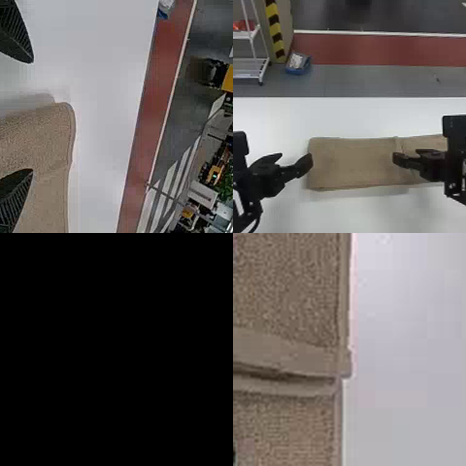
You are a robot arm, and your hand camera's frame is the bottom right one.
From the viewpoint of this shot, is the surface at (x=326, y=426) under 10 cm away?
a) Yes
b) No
b
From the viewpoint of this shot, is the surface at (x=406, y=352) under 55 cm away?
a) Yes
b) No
a
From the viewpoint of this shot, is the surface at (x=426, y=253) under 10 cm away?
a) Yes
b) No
b
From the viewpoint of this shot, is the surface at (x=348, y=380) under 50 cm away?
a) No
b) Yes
b
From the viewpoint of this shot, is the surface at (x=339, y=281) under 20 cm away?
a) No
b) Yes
a
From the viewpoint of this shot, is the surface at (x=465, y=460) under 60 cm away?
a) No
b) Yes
b
